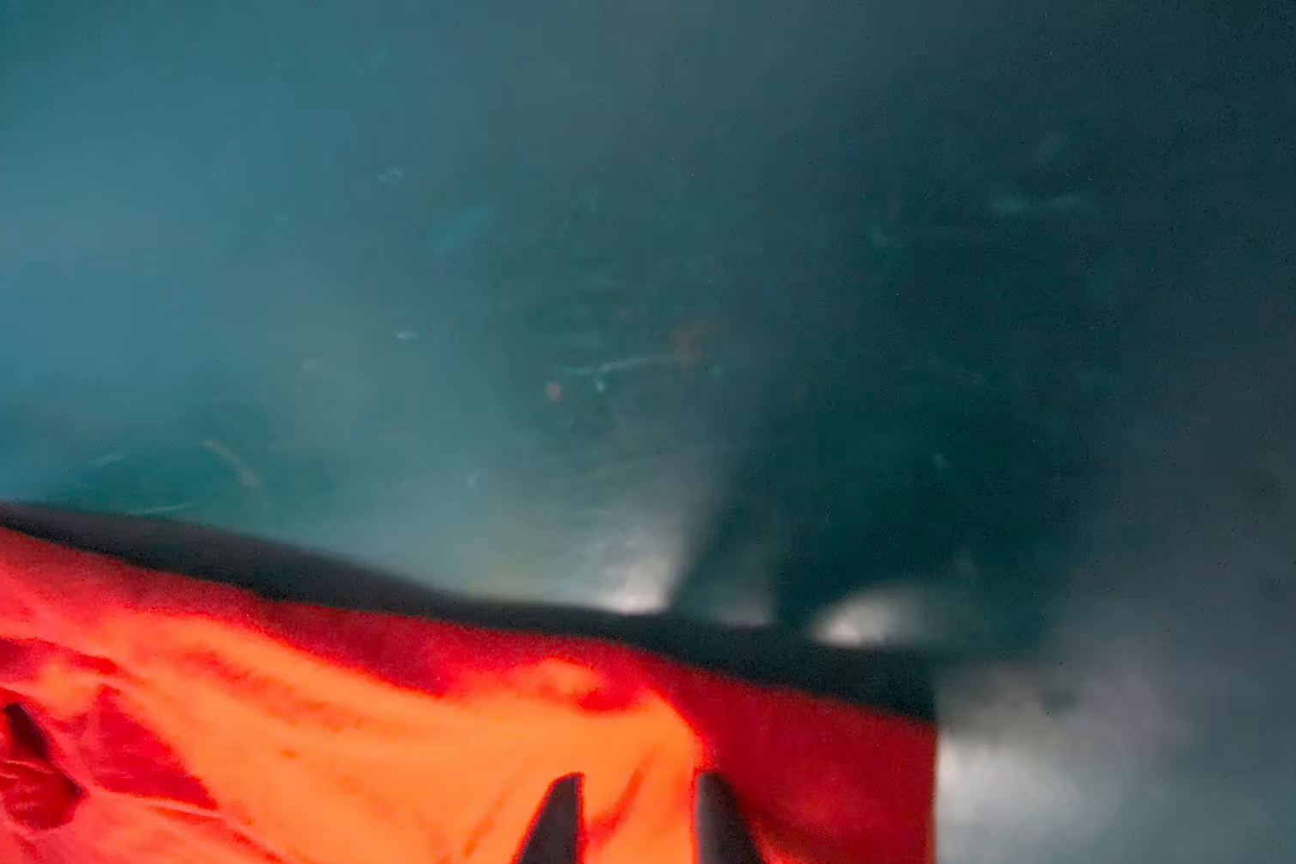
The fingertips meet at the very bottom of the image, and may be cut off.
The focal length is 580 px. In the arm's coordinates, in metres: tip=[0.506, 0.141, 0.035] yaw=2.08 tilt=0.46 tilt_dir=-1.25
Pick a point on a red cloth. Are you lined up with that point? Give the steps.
Red cloth: pixel (256, 783)
Going straight down, the gripper lands at: (645, 779)
Offset right in the picture ≈ -0.128 m
Offset up in the picture ≈ -0.059 m
Picture right, in the arm's axes = (cos(yaw), sin(yaw)) = (cos(2.08), sin(2.08)) = (-0.487, 0.873)
Picture up, in the arm's axes = (-sin(yaw), cos(yaw)) = (-0.873, -0.487)
Move = offset right · picture right + offset up · picture up = -0.128 · (-0.487, 0.873) + (-0.059) · (-0.873, -0.487) = (0.114, -0.083) m
Goal = tip + move = (0.506, 0.141) + (0.114, -0.083) = (0.620, 0.058) m
Length of the move = √(0.114² + (-0.083)²) = 0.141 m
Lined up (within 0.02 m)? 0.141 ≥ 0.02, so no
